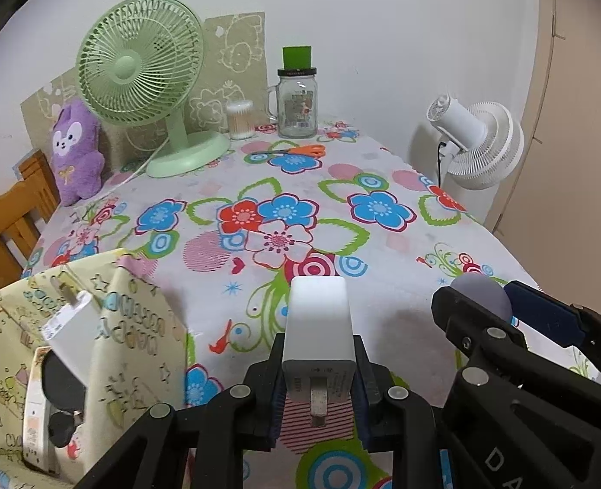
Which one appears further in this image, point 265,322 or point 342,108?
point 342,108

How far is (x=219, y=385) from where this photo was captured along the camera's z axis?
0.167 metres

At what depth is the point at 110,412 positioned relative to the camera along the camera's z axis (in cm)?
7.2

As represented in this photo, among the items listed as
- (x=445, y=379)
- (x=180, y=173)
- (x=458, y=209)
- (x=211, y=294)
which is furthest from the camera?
(x=180, y=173)

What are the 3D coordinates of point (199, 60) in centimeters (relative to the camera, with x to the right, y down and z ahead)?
(-14.5, -26.5, 29.3)

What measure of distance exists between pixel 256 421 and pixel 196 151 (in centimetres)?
46.8

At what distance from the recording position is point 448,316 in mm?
100

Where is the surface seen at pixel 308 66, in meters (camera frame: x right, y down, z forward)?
(0.010, -0.329, 0.412)

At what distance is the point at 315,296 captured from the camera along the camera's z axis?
11.0 centimetres

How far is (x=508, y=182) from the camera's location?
935 mm

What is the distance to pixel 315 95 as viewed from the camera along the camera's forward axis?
45.0 centimetres

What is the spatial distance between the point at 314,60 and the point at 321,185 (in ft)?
1.289

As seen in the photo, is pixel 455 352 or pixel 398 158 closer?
pixel 455 352

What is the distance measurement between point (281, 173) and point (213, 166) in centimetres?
12.9

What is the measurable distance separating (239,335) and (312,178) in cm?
24.7

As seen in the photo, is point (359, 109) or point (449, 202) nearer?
point (449, 202)

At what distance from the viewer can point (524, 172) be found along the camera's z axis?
0.830 metres

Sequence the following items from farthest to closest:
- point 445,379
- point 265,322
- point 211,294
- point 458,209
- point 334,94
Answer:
point 334,94 → point 458,209 → point 211,294 → point 265,322 → point 445,379

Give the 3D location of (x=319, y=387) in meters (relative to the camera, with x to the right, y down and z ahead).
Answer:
(0.006, 0.051, 0.086)

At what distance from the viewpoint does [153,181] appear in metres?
0.415

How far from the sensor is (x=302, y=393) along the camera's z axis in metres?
0.097

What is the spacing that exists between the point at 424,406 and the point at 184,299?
219 millimetres

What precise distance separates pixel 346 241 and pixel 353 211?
0.180 ft
